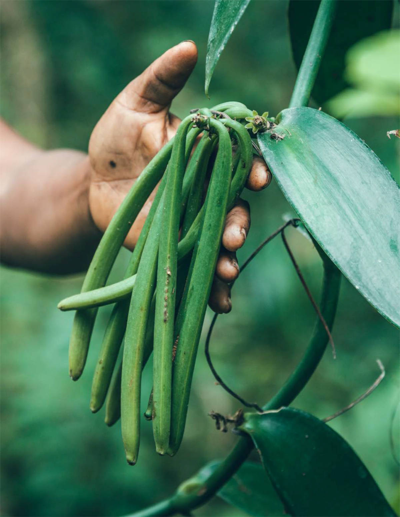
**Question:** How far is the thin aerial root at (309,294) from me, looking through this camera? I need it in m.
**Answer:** Estimated at 0.507 m.

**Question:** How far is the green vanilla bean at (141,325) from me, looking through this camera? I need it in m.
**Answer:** Estimated at 0.419 m.

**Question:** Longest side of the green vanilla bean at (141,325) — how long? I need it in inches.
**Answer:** around 7.0 in

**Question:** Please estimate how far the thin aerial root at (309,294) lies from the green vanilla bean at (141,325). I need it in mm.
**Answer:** They're about 133 mm apart.

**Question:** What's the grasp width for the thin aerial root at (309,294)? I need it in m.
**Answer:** Roughly 0.002 m.

